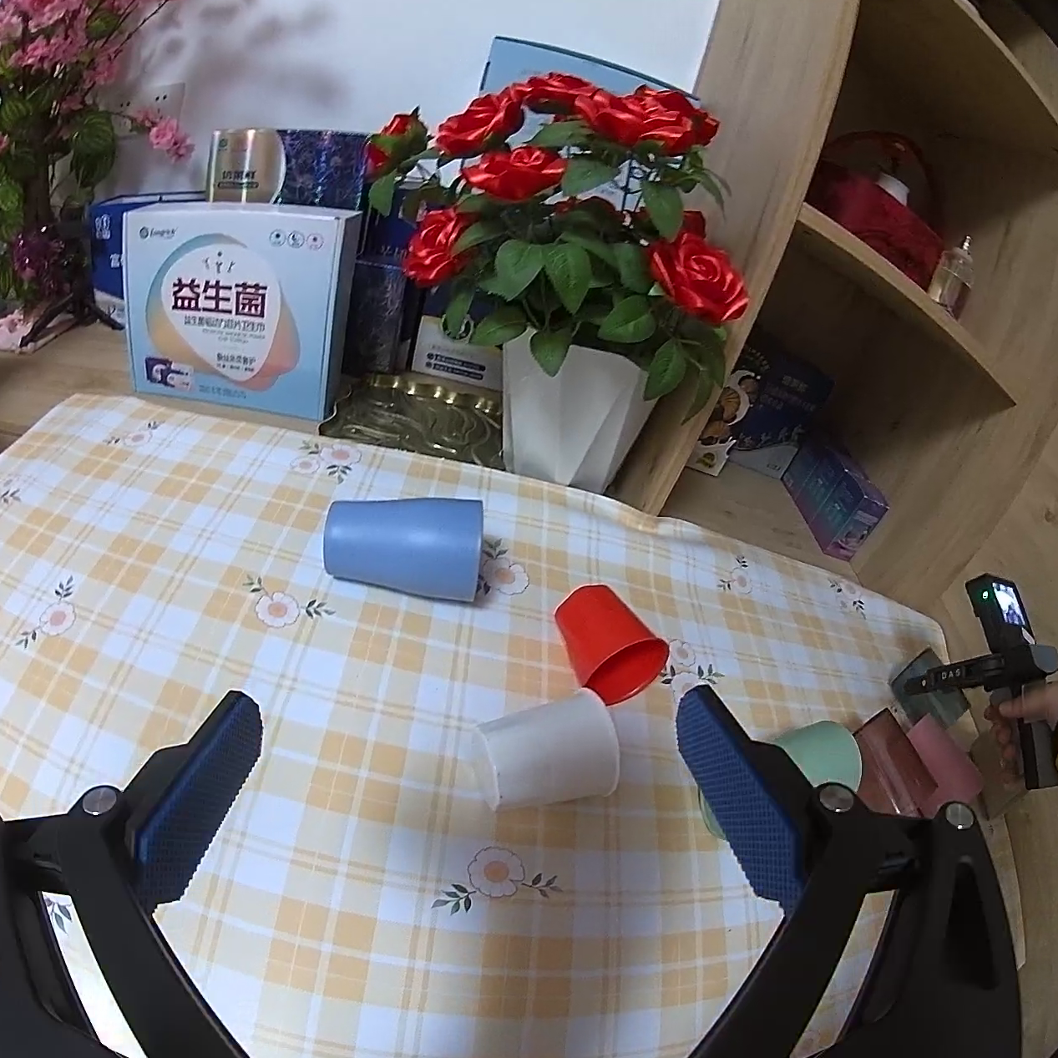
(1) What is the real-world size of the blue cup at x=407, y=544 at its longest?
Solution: 10.5 cm.
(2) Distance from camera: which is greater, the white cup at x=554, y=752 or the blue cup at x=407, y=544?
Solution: The blue cup.
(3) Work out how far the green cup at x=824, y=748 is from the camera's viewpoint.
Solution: 25.8 cm.
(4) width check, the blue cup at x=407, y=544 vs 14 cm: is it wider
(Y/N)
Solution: N.
